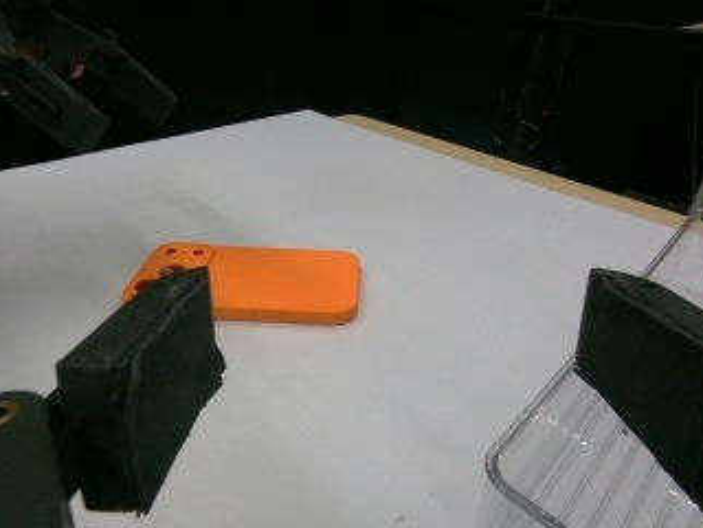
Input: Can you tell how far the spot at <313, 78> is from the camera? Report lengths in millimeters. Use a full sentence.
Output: The depth of the spot at <313, 78> is 1562 mm.
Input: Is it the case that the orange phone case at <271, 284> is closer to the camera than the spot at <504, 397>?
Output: No.
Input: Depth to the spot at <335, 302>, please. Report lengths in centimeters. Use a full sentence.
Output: Along the camera's viewing axis, the spot at <335, 302> is 30.3 cm out.
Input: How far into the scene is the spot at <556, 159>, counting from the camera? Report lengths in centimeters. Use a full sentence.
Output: The range from the camera to the spot at <556, 159> is 205.2 cm.
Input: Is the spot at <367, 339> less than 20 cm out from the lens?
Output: No.
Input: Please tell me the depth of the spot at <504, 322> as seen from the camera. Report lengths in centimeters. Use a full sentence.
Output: Measured from the camera, the spot at <504, 322> is 30.8 cm away.
